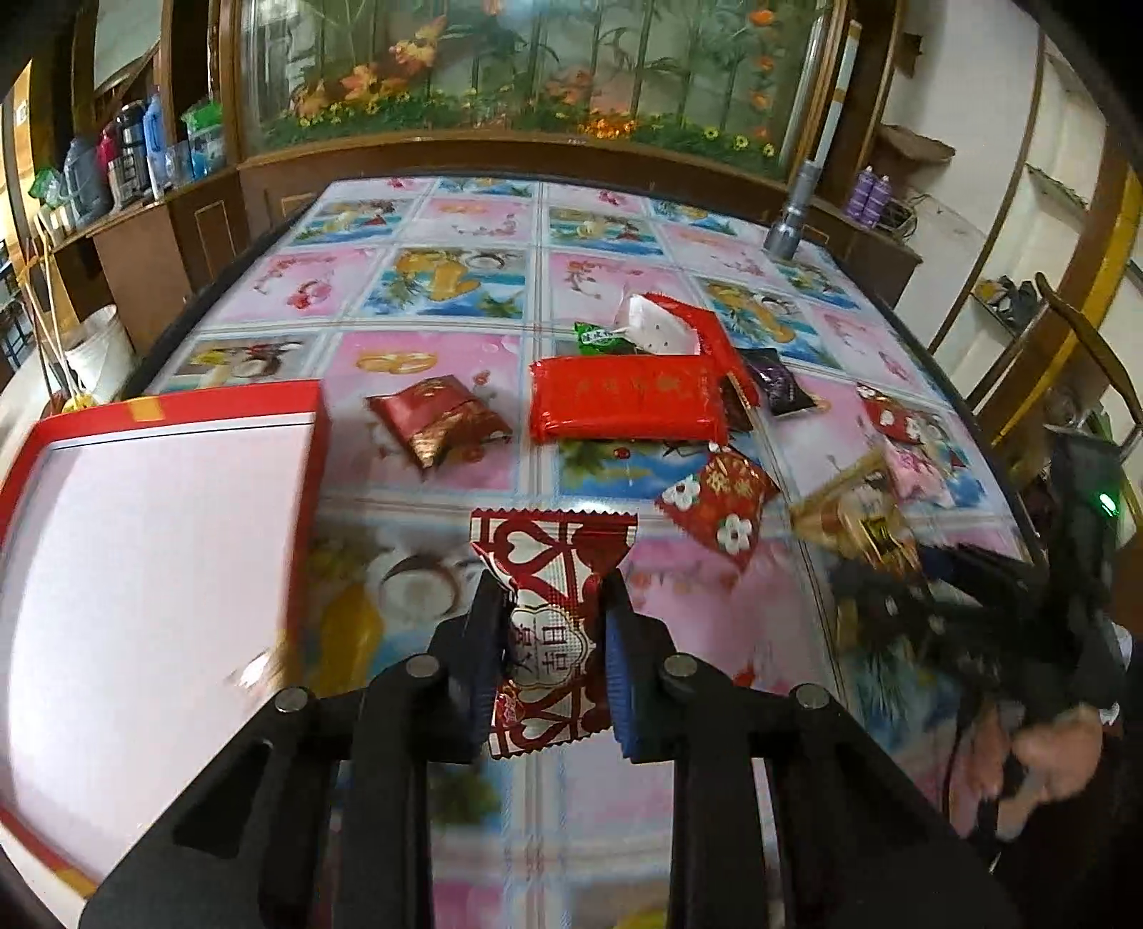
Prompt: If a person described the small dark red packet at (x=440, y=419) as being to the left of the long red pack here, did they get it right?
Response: Yes.

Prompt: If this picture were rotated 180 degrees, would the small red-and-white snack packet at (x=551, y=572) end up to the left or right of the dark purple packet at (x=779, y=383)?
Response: Right.

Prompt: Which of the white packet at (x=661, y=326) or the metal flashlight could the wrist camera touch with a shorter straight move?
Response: The white packet.

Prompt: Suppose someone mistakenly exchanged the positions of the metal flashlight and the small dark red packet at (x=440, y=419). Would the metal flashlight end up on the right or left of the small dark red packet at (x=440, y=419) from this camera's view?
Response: Left.

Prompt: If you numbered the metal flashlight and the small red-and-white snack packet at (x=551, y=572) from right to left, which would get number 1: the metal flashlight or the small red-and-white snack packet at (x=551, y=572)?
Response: The metal flashlight.

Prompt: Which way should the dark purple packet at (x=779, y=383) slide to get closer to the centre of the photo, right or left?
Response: Left.

